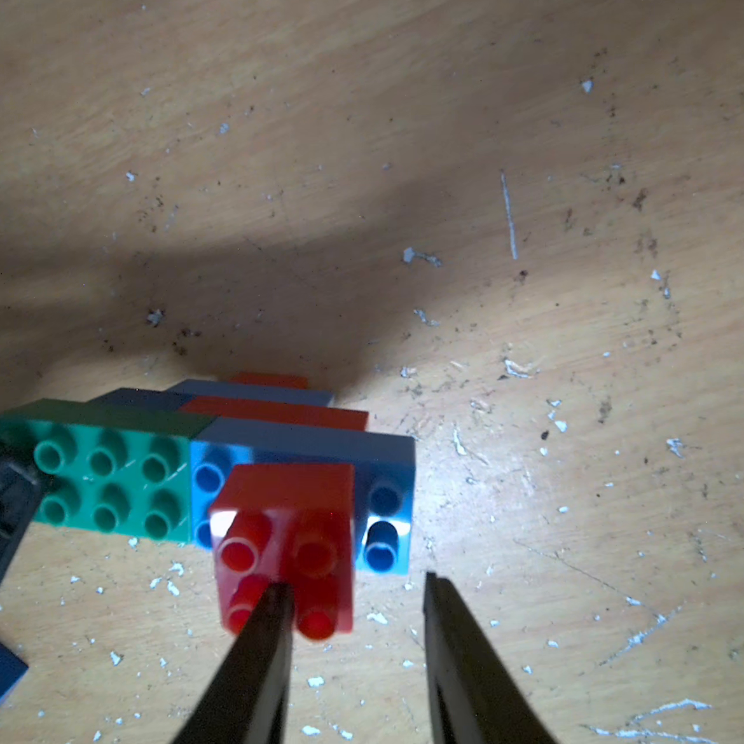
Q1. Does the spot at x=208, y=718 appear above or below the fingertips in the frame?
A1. below

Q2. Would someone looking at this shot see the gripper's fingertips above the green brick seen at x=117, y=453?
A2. no

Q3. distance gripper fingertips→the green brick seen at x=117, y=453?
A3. 7.3 cm

